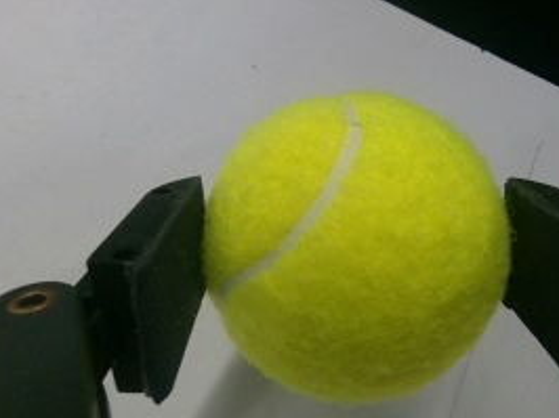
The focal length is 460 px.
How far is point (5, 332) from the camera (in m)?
0.065
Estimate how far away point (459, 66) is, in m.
0.275
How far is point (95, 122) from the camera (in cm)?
19.3
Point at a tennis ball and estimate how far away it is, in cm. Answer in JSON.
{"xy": [356, 242], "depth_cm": 8.2}
